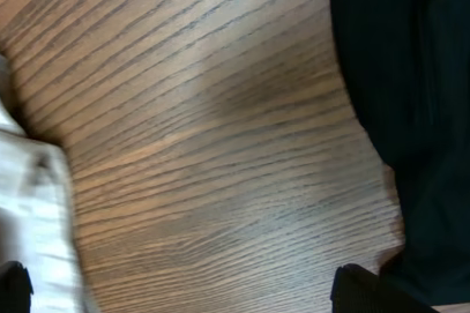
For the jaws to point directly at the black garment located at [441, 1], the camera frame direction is up.
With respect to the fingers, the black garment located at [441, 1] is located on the right.
